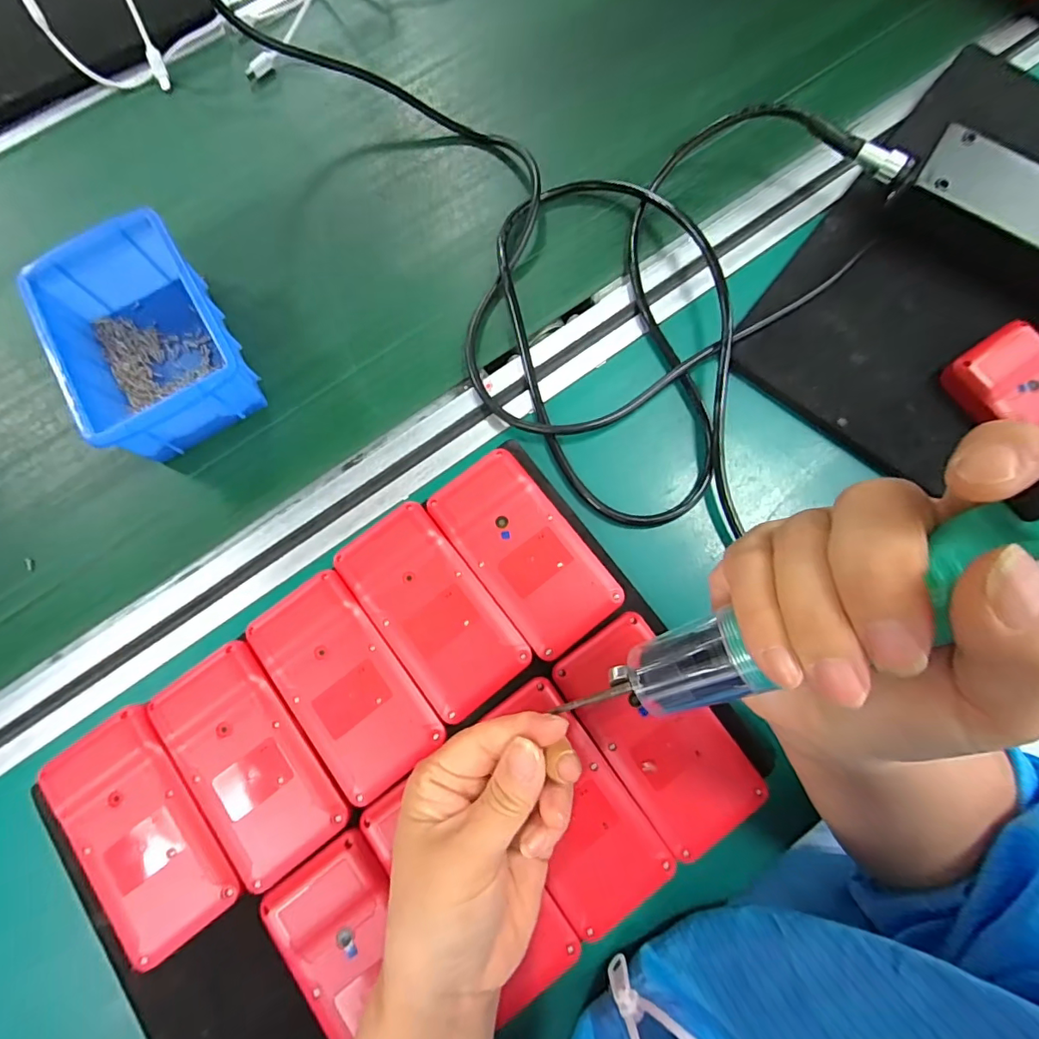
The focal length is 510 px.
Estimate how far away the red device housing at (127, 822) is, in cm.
28.1
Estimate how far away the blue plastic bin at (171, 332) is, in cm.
33.7
